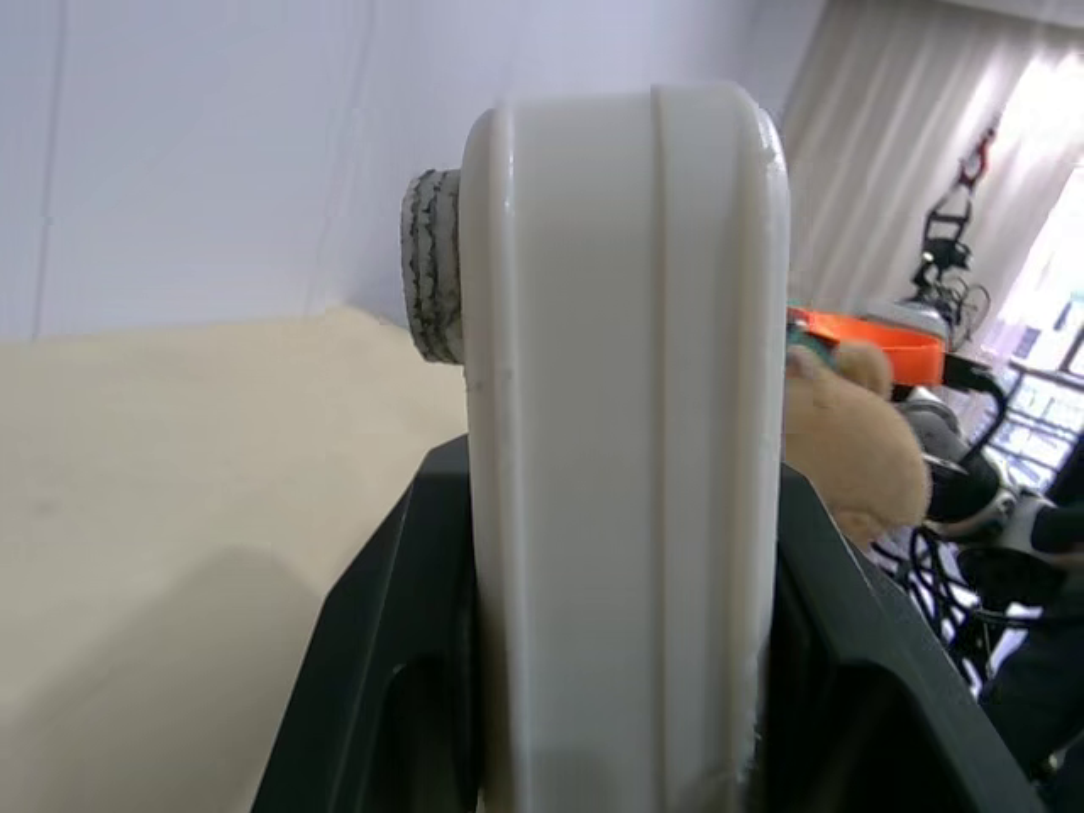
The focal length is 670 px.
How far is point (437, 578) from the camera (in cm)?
6.1
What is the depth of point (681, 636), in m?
0.06
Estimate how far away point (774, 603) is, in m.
0.06
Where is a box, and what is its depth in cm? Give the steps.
Position in the image: (627, 439)
Edge pixels: (469, 455), (781, 444)
Size in the image = √((781 - 469)² + (455 - 444)²) = 312 px
Physical size ≈ 2.9 cm
Distance = focal length · physical size / size in the image = 670 · 2.9 / 312 = 6.2 cm
